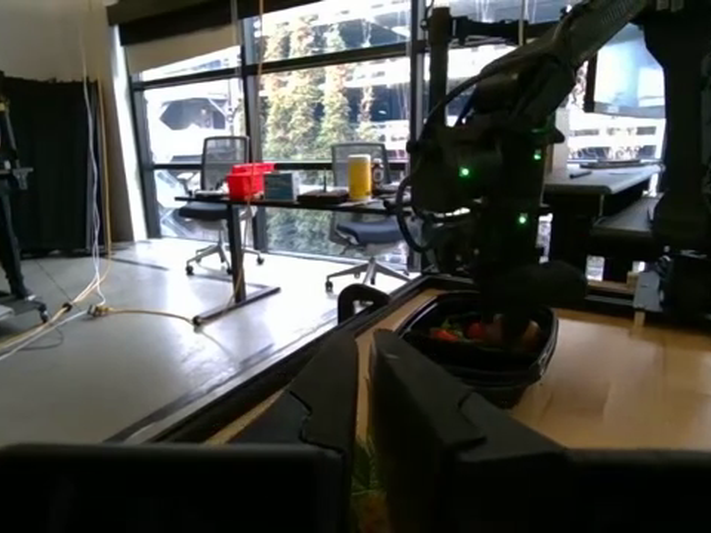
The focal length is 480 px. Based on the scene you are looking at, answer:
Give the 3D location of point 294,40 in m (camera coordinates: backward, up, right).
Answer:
(-3.571, 1.694, -0.468)

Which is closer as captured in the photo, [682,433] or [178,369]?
[682,433]

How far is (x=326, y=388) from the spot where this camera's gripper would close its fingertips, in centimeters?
3.7

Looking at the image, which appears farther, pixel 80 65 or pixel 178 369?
pixel 80 65

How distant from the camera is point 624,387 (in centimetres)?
51.4

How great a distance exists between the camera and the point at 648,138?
2.642 m

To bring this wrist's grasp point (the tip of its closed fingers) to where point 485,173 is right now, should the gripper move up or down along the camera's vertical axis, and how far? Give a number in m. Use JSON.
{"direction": "up", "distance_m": 0.102}

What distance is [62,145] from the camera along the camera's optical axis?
3.943 m

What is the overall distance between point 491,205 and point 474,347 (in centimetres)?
14.1

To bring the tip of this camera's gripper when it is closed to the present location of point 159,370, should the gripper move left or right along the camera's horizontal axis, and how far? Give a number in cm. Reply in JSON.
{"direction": "left", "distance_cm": 92.4}

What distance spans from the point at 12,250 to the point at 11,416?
1575 millimetres

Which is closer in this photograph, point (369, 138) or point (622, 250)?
point (622, 250)

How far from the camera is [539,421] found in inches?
17.87

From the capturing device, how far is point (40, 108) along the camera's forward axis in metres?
3.825

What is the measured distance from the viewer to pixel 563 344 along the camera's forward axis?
620 mm

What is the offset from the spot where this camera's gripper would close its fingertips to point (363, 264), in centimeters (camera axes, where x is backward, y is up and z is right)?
(-352.7, 3.6, 4.9)

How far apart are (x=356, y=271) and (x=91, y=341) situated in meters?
1.770

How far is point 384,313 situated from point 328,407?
62.5 cm

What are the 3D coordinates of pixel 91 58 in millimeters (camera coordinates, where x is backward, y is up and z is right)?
(-4073, 1849, -2350)

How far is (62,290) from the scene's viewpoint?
10.937 feet

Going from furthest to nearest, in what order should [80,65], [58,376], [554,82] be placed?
[80,65] > [58,376] > [554,82]

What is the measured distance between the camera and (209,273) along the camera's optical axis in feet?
12.156

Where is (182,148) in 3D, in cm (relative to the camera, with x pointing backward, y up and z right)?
(-427.0, 107.5, -158.1)

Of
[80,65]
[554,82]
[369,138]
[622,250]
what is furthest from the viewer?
[80,65]

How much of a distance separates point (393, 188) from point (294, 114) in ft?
5.215

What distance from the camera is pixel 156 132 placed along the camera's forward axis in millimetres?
4371

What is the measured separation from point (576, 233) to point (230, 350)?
1.836 m
